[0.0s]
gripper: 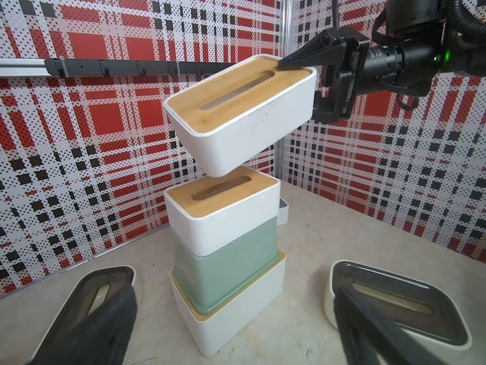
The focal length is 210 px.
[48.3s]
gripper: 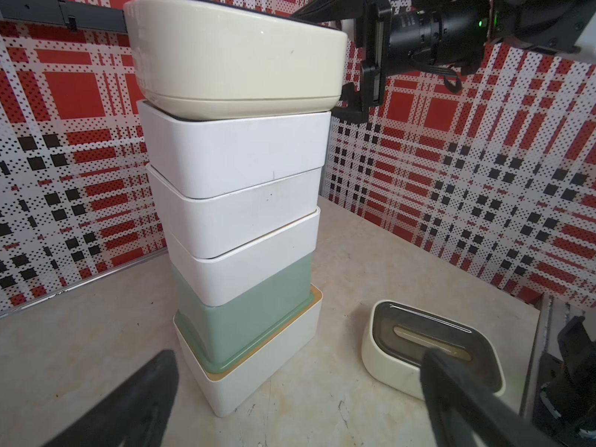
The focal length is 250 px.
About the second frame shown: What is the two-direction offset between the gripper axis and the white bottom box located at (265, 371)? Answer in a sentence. That's 0.049 meters left and 0.278 meters down.
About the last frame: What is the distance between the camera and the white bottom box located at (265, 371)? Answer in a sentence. I'd say 0.385 meters.
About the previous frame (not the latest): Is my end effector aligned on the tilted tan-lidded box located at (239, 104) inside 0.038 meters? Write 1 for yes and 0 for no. 0
